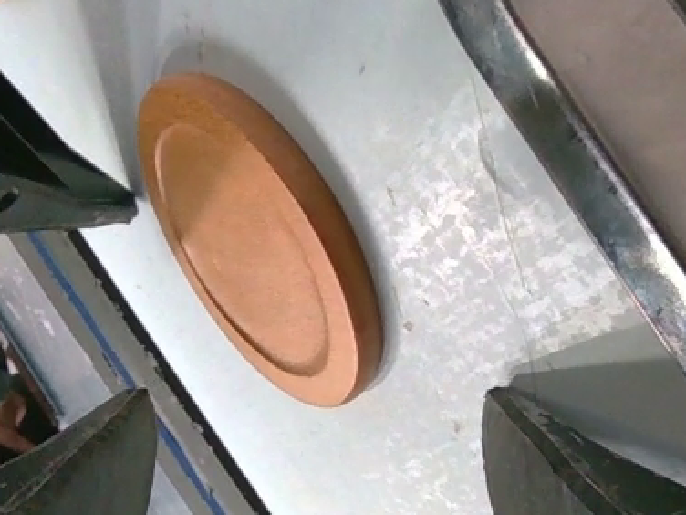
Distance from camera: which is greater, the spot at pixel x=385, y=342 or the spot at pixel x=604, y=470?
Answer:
The spot at pixel x=385, y=342
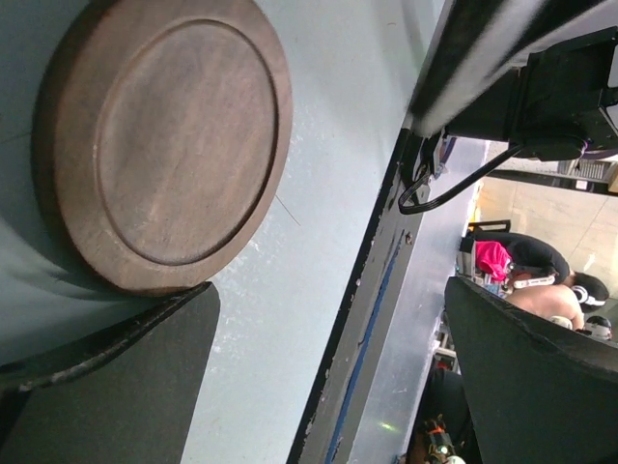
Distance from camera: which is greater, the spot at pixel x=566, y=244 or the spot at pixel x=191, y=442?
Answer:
The spot at pixel x=566, y=244
